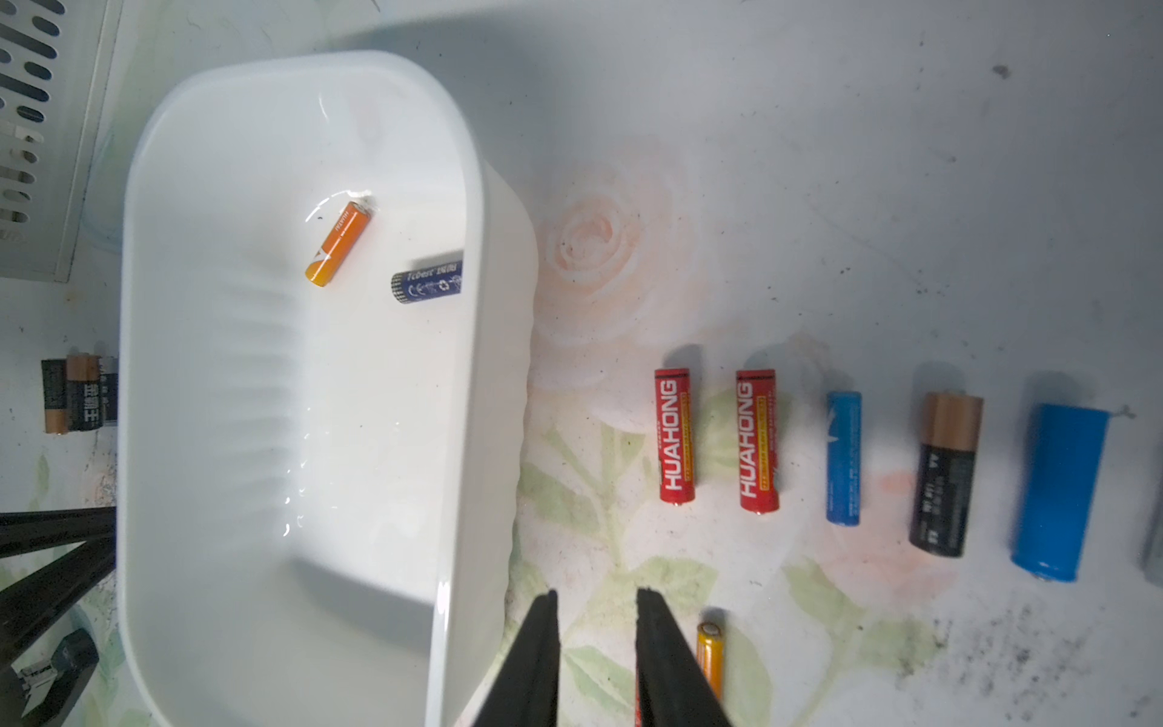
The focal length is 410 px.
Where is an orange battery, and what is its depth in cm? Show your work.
Location: (357, 215)
Edge pixels: (313, 283), (363, 204)
Apparent size = √((363 − 313)² + (283 − 204)²) = 93 px
True size ≈ 4.6 cm
Distance from the camera = focal length × true size / apparent size = 410 × 4.6 / 93 = 20.3 cm
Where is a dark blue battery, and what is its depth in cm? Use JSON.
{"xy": [842, 400], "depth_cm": 13.9}
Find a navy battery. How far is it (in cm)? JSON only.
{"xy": [434, 281], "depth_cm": 18.5}
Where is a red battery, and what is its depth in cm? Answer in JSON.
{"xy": [753, 382], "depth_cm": 14.3}
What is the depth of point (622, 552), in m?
0.17
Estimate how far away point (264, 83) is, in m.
0.14
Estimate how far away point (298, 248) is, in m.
0.22
